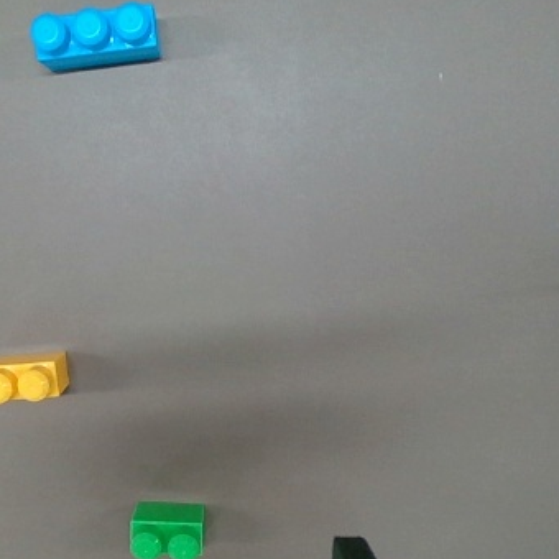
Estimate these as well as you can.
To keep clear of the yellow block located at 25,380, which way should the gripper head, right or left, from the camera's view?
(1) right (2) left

(1)

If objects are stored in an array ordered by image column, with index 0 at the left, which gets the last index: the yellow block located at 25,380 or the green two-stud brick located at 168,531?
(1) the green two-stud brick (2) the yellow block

(1)

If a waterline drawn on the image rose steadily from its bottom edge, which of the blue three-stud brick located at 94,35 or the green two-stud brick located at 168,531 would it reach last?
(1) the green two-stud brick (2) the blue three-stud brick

(2)

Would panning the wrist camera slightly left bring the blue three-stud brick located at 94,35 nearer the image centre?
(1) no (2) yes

(2)

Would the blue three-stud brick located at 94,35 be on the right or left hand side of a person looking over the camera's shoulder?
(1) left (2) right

(1)

